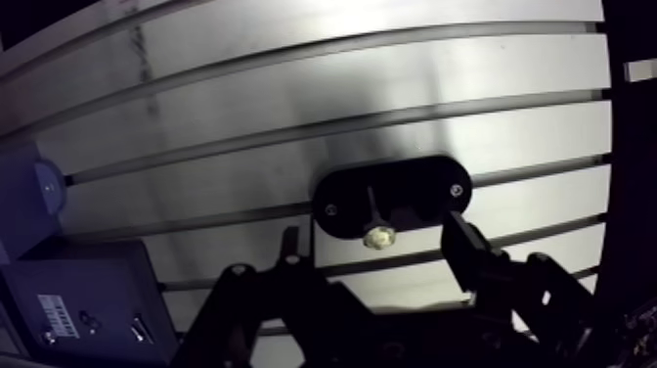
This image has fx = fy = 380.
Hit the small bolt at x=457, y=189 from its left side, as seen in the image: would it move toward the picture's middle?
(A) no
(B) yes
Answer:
A
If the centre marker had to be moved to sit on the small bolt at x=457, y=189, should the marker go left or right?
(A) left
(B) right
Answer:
B
